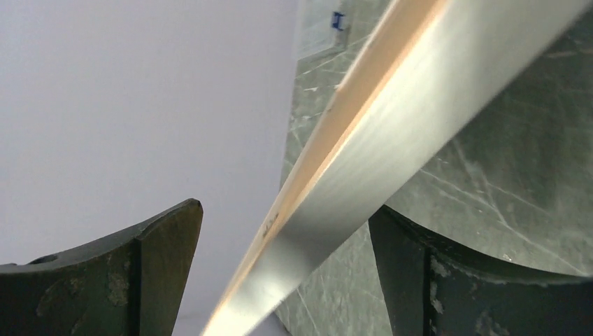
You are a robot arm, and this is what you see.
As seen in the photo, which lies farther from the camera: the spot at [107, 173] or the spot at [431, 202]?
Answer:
The spot at [107, 173], I'd say.
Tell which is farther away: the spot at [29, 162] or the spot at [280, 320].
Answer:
The spot at [280, 320] is further.
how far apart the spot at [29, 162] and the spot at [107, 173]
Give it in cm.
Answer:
About 11.2 centimeters apart.
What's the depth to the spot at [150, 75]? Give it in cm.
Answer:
The spot at [150, 75] sits about 55.7 centimeters away.
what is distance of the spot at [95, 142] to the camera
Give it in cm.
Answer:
The camera is 53.4 centimeters from the spot at [95, 142].
